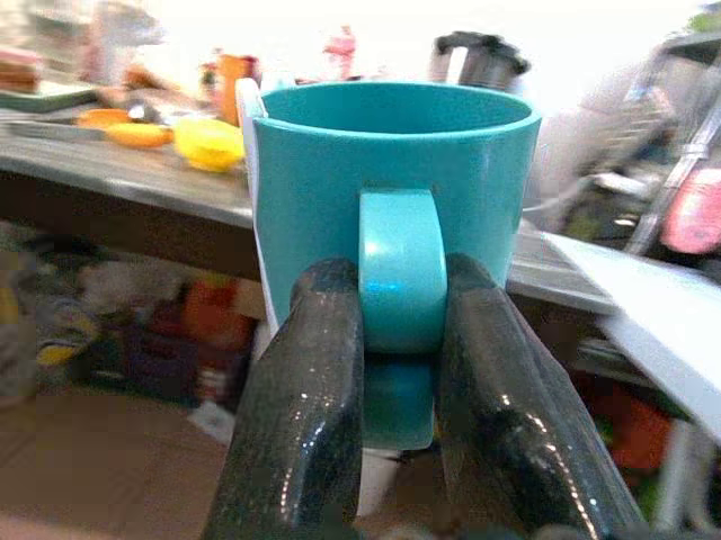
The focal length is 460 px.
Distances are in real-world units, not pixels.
The straight-line distance between the point at 383,414 and the point at 457,322 is 1.0 in.
The point at 492,354 sits 2.5 in from the camera.
For the point at 457,322 versus the point at 61,356, closer to the camera is the point at 457,322.
